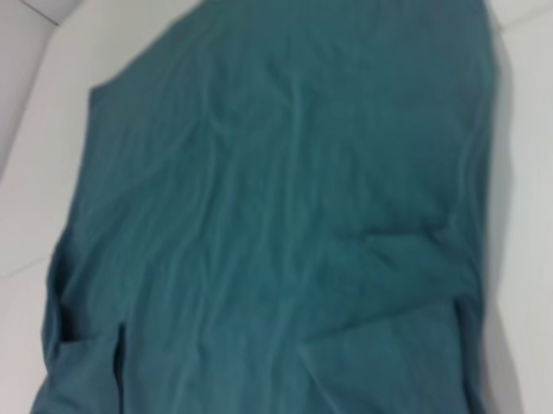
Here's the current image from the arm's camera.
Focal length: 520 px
What's the z-distance of point (267, 314) from the camera? Roughly is fine. Reply in plain English.
The depth is 36 centimeters.
How far off is point (13, 103) from whoever took this picture? Roughly is fine. Reply in plain English.
Estimated at 101 centimeters.
How far from the camera would you say point (25, 147) is? Roughly is fine. Reply in plain English.
It's about 91 centimeters away.
Would you say point (249, 310) is behind point (22, 231), depth-wise, from the camera's view? Reply YES or NO.
NO
